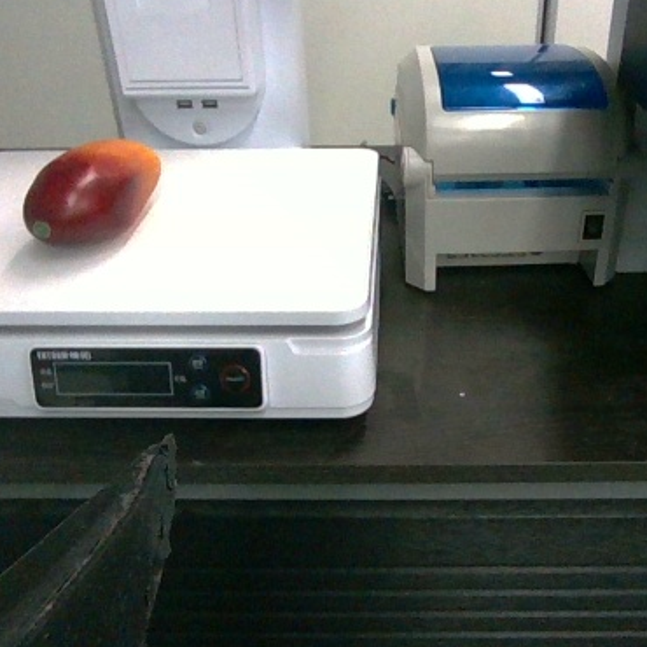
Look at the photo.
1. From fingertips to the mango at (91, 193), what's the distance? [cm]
About 38.0 centimeters.
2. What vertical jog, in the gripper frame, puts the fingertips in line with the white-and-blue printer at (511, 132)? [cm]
Shift 7.7 centimeters down.
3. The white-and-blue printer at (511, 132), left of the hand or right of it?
Right for the white-and-blue printer at (511, 132).
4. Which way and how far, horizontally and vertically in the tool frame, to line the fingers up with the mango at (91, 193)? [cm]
In the gripper's own frame, pointing the fingers straight at the mango at (91, 193) calls for a shift of 19.2 centimeters to the left and 8.3 centimeters down.
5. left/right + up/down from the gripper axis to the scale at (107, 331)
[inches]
It's 6.6 inches to the left and 5.4 inches down in the gripper's frame.
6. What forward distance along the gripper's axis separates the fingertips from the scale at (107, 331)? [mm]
Approximately 248 millimeters.
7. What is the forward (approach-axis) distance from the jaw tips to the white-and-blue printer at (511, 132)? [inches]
That'd be 16.8 inches.
